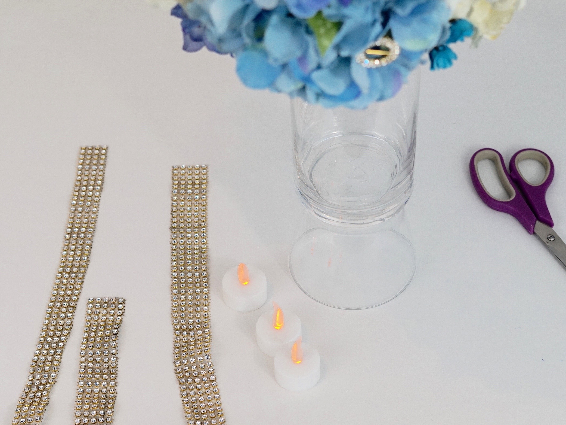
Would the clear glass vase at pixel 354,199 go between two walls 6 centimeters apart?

No.

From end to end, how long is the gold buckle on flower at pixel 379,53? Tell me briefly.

2.9 centimeters or so.

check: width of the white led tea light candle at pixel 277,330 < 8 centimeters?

Yes.

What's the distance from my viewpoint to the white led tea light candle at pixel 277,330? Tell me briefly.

Roughly 88.2 centimeters.

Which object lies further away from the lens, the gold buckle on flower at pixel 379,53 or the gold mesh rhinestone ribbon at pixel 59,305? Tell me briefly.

That would be the gold mesh rhinestone ribbon.

